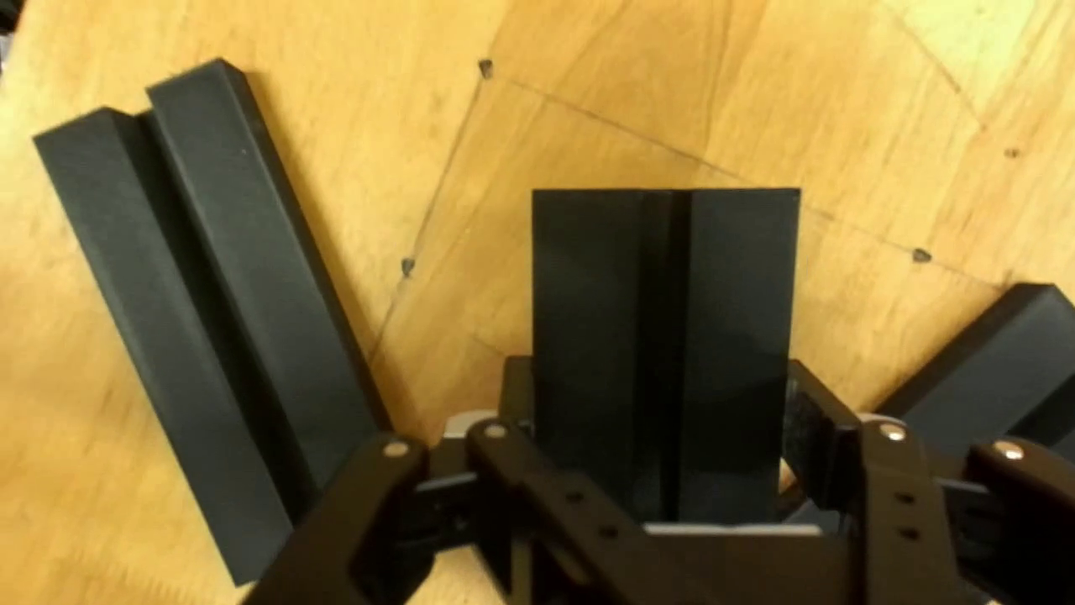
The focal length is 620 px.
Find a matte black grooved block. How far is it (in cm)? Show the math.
Location: (214, 135)
Edge pixels: (226, 292), (317, 253)
Span in the image = sqrt((317 - 226)^2 + (292 - 253)^2) = 99 px
True span: about 3.0 cm
Depth = focal length * true span / span in the image = 620 * 3.0 / 99 = 18.8 cm
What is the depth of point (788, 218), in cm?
14.8
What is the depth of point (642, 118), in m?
0.198
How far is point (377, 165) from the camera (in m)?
0.200
